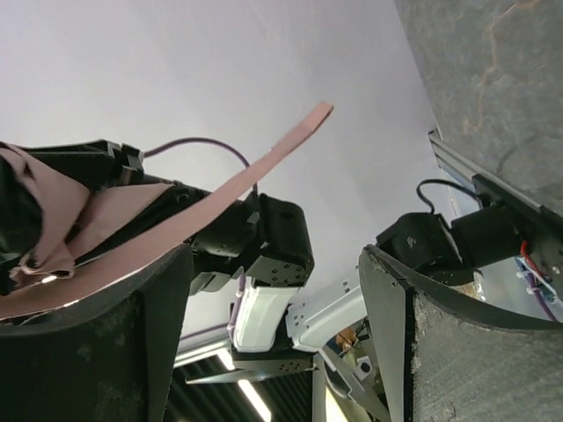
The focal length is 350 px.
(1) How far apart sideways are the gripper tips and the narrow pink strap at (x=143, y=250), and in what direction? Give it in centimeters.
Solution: Close to 6.6 centimeters to the left.
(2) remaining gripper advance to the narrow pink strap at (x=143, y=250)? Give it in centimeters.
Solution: About 1.4 centimeters, forward only.
